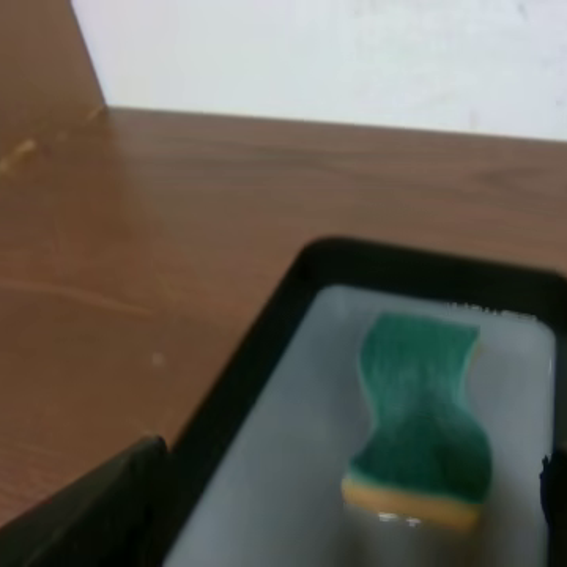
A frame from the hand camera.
Would a 25 centimeters advance of the gripper leave its fingertips short of the spot where they're even with the sponge? Return a boolean.

false

Which direction should the gripper move sideways to line up with the sponge?

right

Hey, if I want the gripper to line up with the sponge, should it head down or up in the picture?

down

